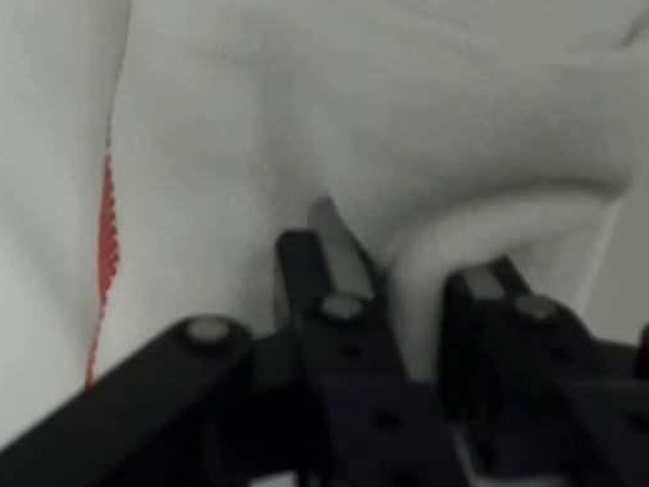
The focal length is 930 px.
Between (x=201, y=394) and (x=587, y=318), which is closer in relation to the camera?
(x=201, y=394)

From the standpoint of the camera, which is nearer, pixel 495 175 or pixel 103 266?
pixel 495 175

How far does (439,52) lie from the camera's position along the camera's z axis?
0.483 ft

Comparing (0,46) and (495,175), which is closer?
(495,175)

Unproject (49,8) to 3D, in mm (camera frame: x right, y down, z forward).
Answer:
(-57, -49, 187)

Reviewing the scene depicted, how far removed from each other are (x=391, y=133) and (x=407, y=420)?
62 mm

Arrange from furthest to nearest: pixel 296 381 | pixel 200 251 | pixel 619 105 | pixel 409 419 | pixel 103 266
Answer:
1. pixel 103 266
2. pixel 200 251
3. pixel 619 105
4. pixel 296 381
5. pixel 409 419

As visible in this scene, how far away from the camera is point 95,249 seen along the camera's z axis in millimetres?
199

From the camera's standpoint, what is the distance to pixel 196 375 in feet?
0.368

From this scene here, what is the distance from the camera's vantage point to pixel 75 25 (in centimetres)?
18.7

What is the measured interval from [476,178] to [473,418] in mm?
38

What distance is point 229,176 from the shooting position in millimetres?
166

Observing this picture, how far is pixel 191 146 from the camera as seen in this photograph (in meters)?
0.168

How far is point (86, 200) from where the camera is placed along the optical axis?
0.645 feet

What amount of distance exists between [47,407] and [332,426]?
128 mm

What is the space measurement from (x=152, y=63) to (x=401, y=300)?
0.063 meters

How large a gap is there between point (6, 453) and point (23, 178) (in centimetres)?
11.1

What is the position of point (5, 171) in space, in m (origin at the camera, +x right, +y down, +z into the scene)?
(-0.070, -0.016, 0.196)

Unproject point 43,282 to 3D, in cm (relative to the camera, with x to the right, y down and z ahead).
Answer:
(-6.2, 0.9, 20.2)

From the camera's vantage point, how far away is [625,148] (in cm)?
15.3

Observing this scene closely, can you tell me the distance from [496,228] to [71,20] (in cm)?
9.8

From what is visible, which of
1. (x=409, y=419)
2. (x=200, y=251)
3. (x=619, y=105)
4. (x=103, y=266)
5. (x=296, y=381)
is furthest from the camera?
(x=103, y=266)

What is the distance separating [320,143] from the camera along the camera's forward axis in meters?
0.157
